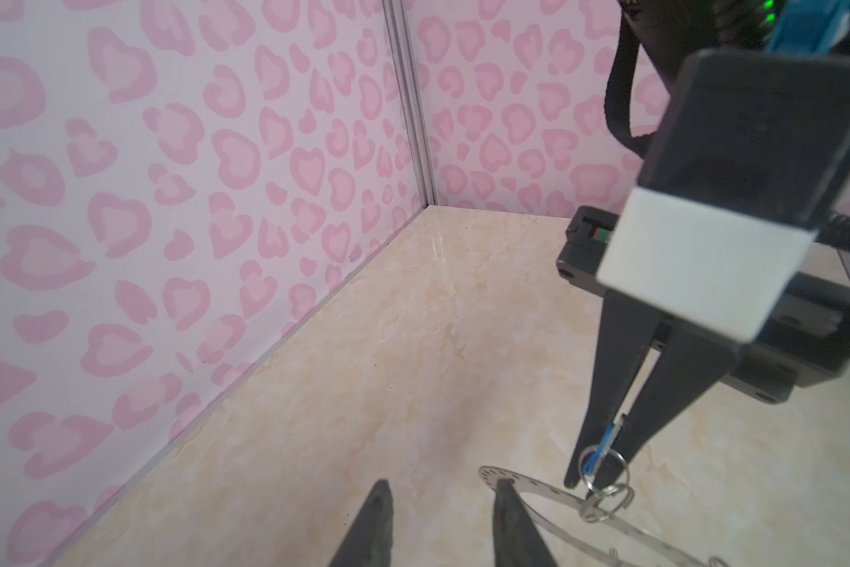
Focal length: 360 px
Operator: the depth at the blue-tagged key at pixel (608,437)? In m, please.
Robot: 0.139
Operator: Tell me the sideways offset of the blue-tagged key at pixel (608,437) relative to the end effector. In m, please.
Robot: right 0.065
